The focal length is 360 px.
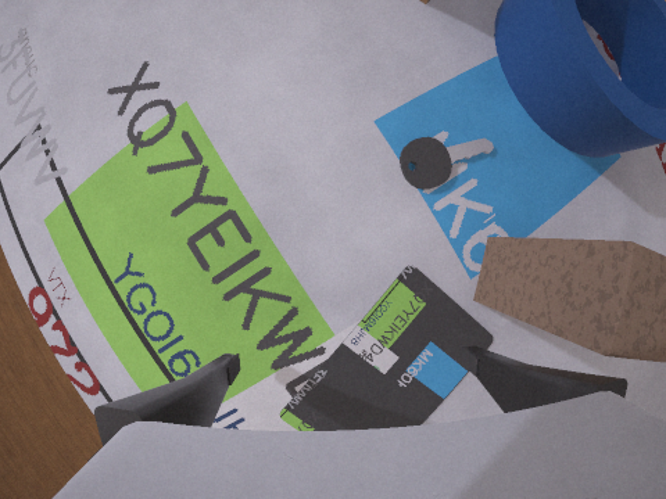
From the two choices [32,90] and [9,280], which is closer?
[32,90]

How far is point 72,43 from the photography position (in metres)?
0.130

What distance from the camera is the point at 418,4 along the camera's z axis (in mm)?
140

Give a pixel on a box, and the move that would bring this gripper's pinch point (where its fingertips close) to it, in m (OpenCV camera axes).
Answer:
[607, 297], offset (0.059, -0.029, -0.058)

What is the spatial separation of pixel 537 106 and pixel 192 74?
151 mm

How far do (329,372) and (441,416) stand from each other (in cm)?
5.7

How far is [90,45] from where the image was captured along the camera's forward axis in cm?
13.1

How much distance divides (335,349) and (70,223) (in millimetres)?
131

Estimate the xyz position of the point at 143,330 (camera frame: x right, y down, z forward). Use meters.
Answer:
(-0.081, 0.035, 0.139)

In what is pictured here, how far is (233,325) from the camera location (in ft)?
0.464

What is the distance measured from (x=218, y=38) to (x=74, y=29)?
86mm

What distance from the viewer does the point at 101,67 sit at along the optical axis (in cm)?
13.2

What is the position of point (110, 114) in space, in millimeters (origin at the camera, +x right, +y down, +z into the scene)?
(-100, -60, 134)

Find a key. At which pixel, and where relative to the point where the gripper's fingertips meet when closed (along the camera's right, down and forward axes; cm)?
[436, 160], offset (3.4, -7.7, 1.1)

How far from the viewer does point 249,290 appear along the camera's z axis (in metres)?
0.141

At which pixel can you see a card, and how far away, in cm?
(390, 362), 14.5 cm

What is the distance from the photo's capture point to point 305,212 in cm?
14.1

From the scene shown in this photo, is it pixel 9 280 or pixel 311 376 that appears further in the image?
pixel 9 280

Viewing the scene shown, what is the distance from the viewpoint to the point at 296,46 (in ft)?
0.452
